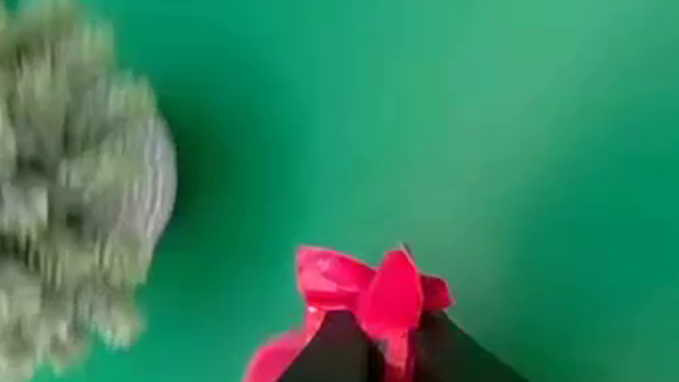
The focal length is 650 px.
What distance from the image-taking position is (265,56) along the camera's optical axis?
280 mm

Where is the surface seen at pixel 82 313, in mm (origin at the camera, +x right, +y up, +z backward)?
(-92, -44, -223)

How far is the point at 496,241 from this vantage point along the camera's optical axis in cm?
25.1

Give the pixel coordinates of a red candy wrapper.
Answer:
(369, 291)

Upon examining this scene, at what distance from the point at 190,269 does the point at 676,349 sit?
0.20 metres

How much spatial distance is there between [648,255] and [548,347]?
4.8 centimetres

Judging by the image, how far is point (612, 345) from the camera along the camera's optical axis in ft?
0.78

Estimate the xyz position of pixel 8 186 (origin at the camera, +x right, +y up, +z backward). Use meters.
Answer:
(-0.105, 0.002, -0.197)

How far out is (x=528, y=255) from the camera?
0.25 metres

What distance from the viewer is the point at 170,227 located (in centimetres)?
30.0

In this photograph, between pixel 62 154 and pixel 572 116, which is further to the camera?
pixel 572 116

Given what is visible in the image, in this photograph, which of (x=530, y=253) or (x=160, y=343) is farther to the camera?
(x=160, y=343)

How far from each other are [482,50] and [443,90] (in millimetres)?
20

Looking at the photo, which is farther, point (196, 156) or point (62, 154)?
point (196, 156)

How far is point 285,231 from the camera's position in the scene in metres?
0.28

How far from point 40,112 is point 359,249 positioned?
0.13 meters

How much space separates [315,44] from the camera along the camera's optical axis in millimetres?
272

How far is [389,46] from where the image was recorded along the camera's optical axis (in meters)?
0.26
